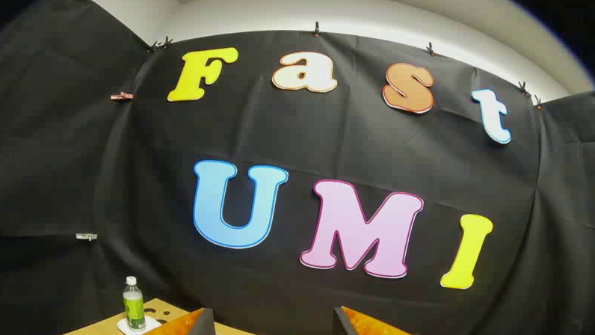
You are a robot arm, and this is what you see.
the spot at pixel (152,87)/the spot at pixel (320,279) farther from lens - the spot at pixel (152,87)
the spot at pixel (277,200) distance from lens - 785mm
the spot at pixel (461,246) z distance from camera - 666mm
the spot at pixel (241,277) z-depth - 745mm
